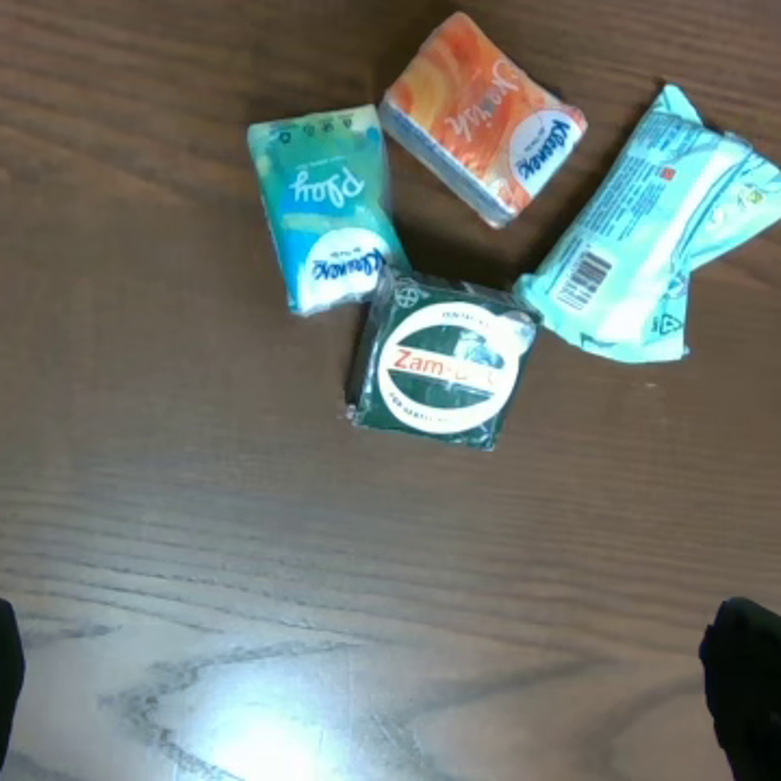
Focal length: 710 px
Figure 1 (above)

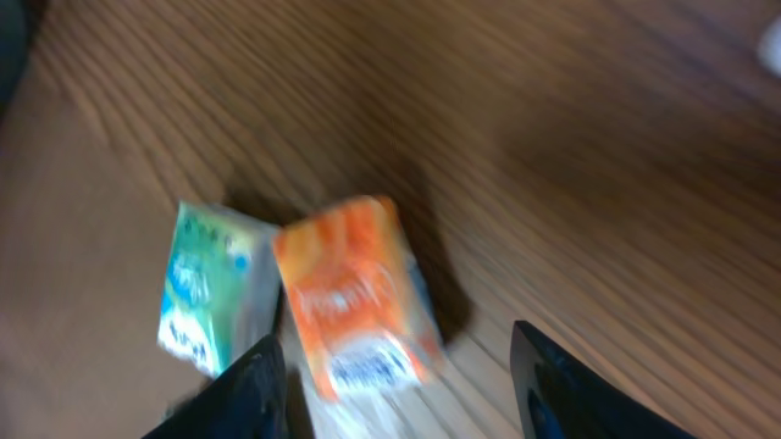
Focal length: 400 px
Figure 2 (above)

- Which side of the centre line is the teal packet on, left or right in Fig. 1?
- Right
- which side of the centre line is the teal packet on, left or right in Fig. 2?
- Left
